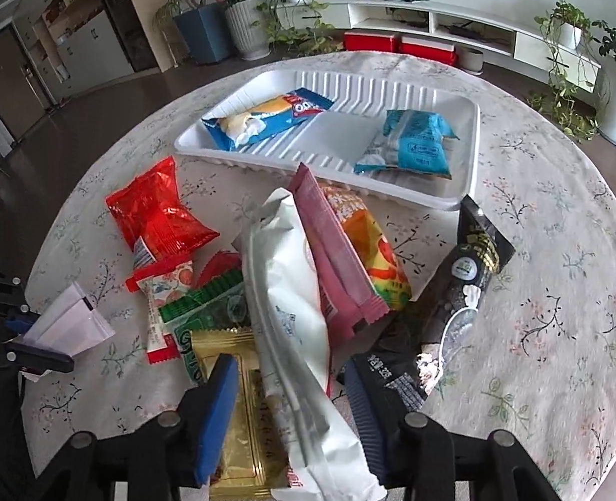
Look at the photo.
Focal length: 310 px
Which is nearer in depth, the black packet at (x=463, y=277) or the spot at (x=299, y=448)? the spot at (x=299, y=448)
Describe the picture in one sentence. A gripper is over a round table with a floral cloth, where colorful snack packets lie in a pile and in a white plastic tray.
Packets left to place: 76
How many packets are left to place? 76 packets
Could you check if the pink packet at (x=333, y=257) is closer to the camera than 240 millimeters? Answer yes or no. yes
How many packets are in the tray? Two packets
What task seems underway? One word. Sorting
